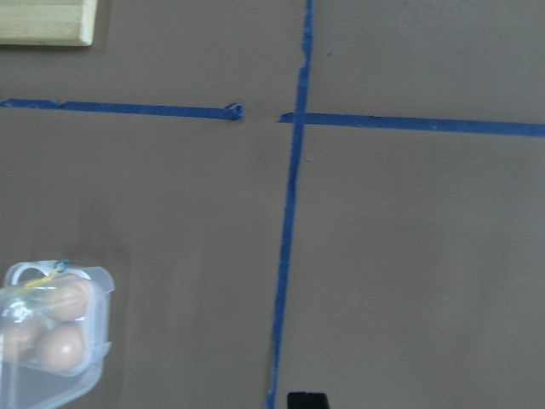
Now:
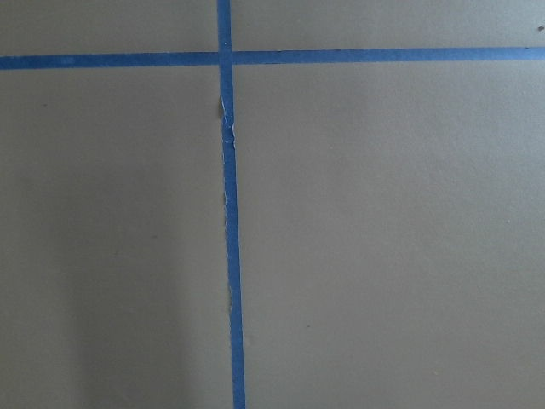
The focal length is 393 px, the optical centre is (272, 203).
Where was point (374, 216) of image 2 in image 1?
out of view
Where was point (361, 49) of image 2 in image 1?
out of view
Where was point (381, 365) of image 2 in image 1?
out of view
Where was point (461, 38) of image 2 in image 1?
out of view
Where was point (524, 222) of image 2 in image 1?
out of view
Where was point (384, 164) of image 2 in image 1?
out of view
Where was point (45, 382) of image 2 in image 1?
out of view
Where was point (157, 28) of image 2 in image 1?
out of view
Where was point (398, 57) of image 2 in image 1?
out of view
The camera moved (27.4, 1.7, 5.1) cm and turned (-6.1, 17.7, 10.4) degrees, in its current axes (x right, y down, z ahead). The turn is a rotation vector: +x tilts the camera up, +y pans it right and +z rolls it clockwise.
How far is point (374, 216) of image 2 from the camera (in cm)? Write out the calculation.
Same point in image 1: out of view, so can't triangulate
Estimated depth ≈ 33.0 cm
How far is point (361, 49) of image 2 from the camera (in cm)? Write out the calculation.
Same point in image 1: out of view, so can't triangulate
Estimated depth ≈ 31.8 cm
